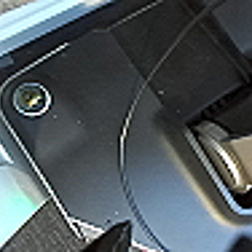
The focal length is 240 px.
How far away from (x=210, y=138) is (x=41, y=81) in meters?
0.283

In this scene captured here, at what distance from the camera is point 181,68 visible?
46.2 cm

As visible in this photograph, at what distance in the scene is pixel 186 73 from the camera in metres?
0.459

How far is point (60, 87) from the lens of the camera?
1.361 feet

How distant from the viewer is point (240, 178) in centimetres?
31.4

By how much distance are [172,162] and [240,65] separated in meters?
0.241

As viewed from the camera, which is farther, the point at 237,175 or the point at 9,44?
the point at 9,44

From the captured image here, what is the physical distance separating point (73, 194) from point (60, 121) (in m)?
0.116

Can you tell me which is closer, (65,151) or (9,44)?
(65,151)

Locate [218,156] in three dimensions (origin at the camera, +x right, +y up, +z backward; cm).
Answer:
(13.6, -4.5, -33.8)

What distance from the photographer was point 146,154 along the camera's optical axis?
15.70 inches

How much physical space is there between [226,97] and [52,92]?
0.312 metres

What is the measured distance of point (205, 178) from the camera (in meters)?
0.378

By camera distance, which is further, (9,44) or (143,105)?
(9,44)

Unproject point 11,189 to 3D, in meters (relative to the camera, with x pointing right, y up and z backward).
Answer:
(-0.191, -0.108, -0.436)

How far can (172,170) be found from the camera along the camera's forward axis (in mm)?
393

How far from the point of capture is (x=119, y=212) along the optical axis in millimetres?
381
